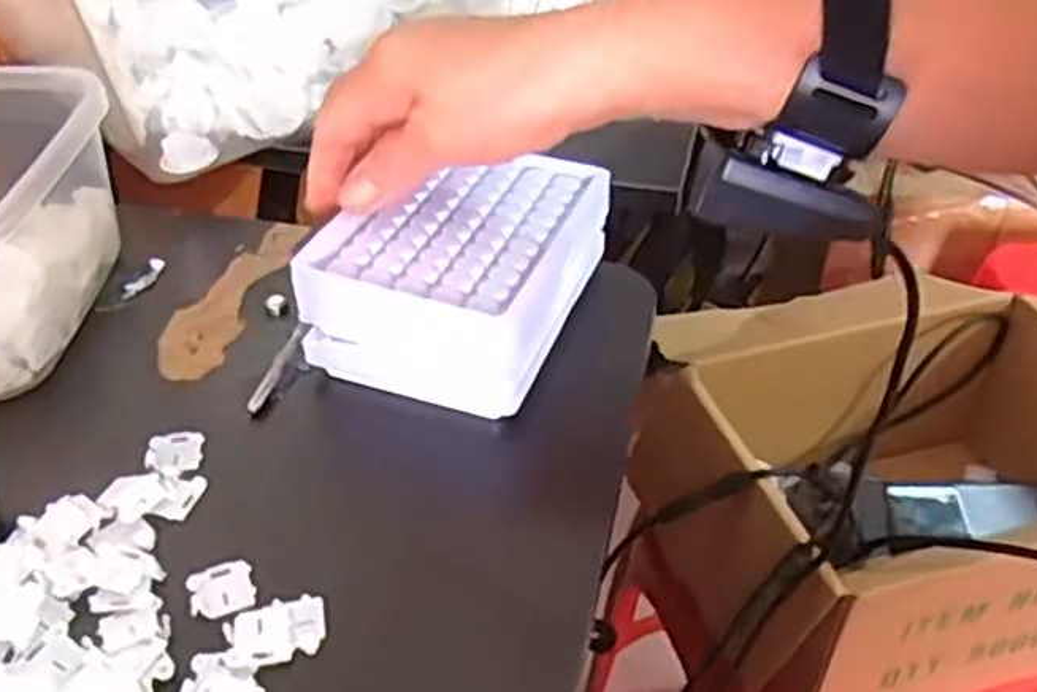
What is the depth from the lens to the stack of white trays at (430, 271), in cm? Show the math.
Edge pixels: (290, 261), (600, 261)
Real size parallel to the image plane ≈ 13.9 cm
Size in pixels = 600 - 290 = 310 px
Focal length ≈ 960 px
Depth = focal length × real size / size in pixels = 960 × 13.9 / 310 = 43.0 cm
